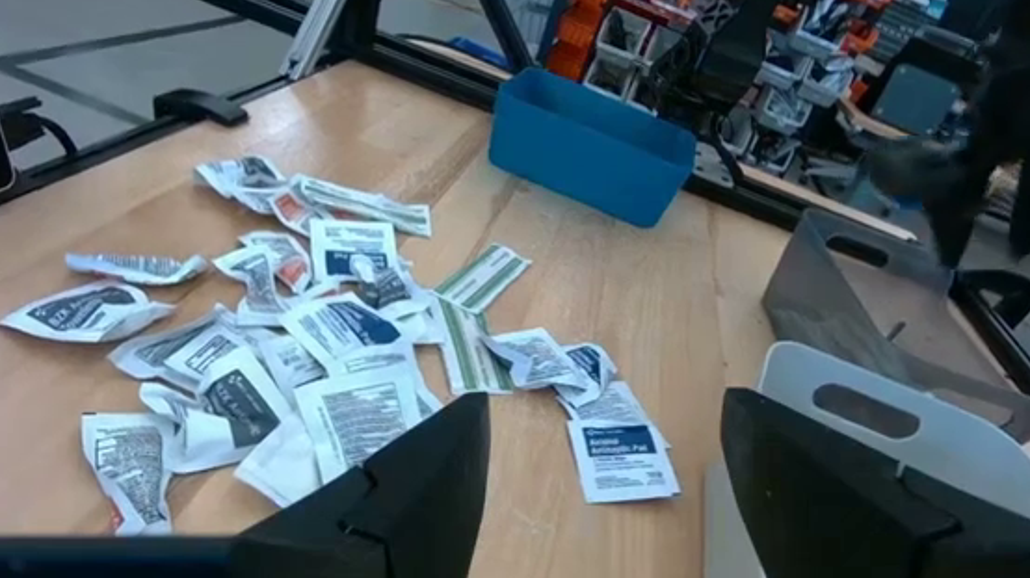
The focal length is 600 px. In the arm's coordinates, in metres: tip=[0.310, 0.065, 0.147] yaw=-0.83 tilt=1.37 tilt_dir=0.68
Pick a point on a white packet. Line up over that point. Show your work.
White packet: at (99, 313)
Spot straight below the gripper: below the picture
Gap right in the picture ≈ -0.187 m
Gap up in the picture ≈ 0.147 m
Picture right, in the arm's axes = (cos(yaw), sin(yaw)) = (cos(-0.83), sin(-0.83)) = (0.675, -0.738)
Picture up, in the arm's axes = (-sin(yaw), cos(yaw)) = (0.738, 0.675)
Move = gap right × picture right + gap up × picture up = -0.187 × (0.675, -0.738) + 0.147 × (0.738, 0.675) = (-0.018, 0.237) m
Goal = tip + move = (0.310, 0.065) + (-0.018, 0.237) = (0.292, 0.302) m
Distance to move = √((-0.018)² + 0.237²) = 0.238 m
Lined up already (within 0.02 m)? 0.238 ≥ 0.02, so no
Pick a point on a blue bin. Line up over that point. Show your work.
Blue bin: at (577, 142)
Spot straight below the gripper: below the picture
Gap right in the picture ≈ 0.039 m
Gap up in the picture ≈ 0.436 m
Picture right, in the arm's axes = (cos(yaw), sin(yaw)) = (cos(-0.83), sin(-0.83)) = (0.675, -0.738)
Picture up, in the arm's axes = (-sin(yaw), cos(yaw)) = (0.738, 0.675)
Move = gap right × picture right + gap up × picture up = 0.039 × (0.675, -0.738) + 0.436 × (0.738, 0.675) = (0.348, 0.266) m
Goal = tip + move = (0.310, 0.065) + (0.348, 0.266) = (0.658, 0.331) m
Distance to move = √(0.348² + 0.266²) = 0.438 m
Lined up already (within 0.02 m)? 0.438 ≥ 0.02, so no
